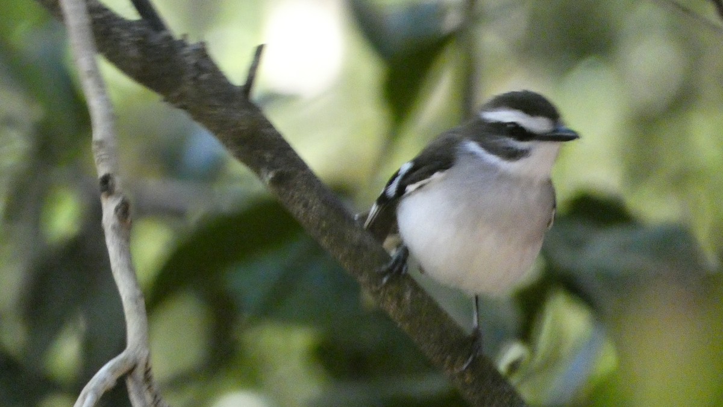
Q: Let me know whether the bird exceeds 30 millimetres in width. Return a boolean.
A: true
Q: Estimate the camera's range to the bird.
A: about 382 millimetres
